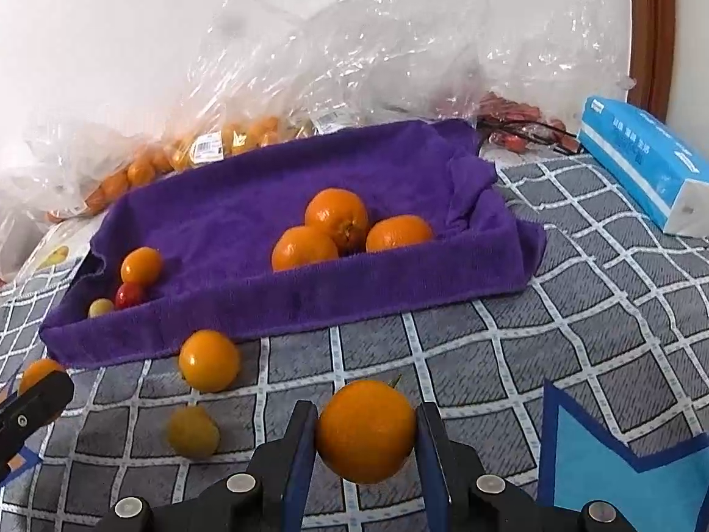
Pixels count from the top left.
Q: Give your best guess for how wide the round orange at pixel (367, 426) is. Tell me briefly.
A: That'd be about 2.9cm.
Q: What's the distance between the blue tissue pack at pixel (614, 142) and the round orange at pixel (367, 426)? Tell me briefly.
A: Approximately 33.4cm.
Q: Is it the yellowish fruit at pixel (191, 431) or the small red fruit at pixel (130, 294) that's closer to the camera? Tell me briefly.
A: The yellowish fruit is closest.
